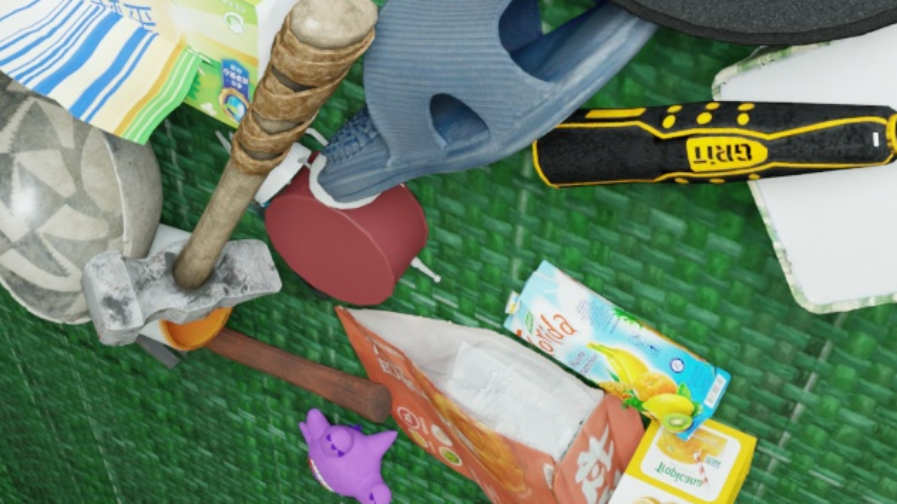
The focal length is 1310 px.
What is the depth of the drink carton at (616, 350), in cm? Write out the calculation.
Edge pixels: (513, 293), (713, 415)
Real span across the line of sight ≈ 13.4 cm
Span in the image = √((713 - 513)² + (415 - 293)²) = 234 px
Distance = focal length · real span / span in the image = 1310 · 13.4 / 234 = 75.0 cm
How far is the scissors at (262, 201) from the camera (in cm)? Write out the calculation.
Edge pixels: (218, 133), (288, 263)
Real span across the line of sight ≈ 9.8 cm
Span in the image = √((288 - 218)² + (263 - 133)²) = 148 px
Distance = focal length · real span / span in the image = 1310 · 9.8 / 148 = 86.7 cm
